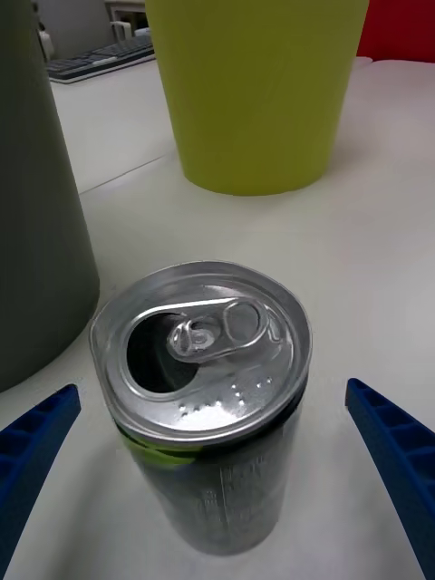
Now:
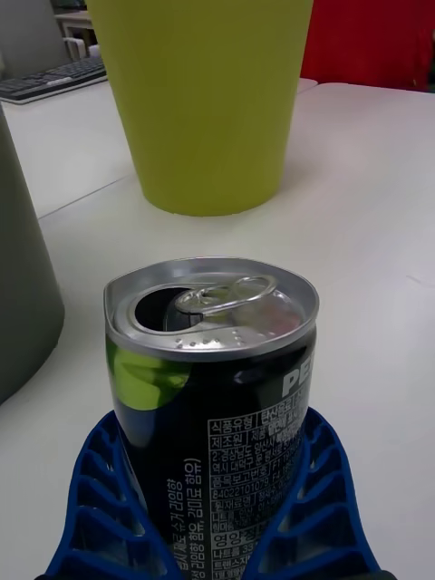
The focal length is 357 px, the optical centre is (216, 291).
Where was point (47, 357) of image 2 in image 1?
[81, 329]
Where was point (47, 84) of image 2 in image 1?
[93, 64]
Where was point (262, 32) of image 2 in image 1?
out of view
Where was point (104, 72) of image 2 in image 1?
[150, 52]
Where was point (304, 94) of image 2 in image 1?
[357, 73]
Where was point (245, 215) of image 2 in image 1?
[288, 196]
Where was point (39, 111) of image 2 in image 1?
[85, 91]
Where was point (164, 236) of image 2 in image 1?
[203, 214]
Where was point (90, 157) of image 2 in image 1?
[132, 135]
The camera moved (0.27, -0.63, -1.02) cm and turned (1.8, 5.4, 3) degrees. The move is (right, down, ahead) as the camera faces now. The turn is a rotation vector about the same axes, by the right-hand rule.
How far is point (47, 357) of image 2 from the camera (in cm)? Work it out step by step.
Same point in image 1: (81, 329)
Lens distortion: small
Without the rotation = (81, 329) rotated by (-1.8, -5.4, -3) degrees = (43, 350)
Parallax in y = 350 − 357 = -7 px, too small to triangulate
Depth by eye ≈ 23.4 cm
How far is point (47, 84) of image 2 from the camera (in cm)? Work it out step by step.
Same point in image 1: (93, 64)
Lens distortion: small
Without the rotation = (93, 64) rotated by (-1.8, -5.4, -3) degrees = (45, 79)
Parallax in y = 79 − 84 = -5 px, too small to triangulate
Depth by eye ≈ 72.5 cm
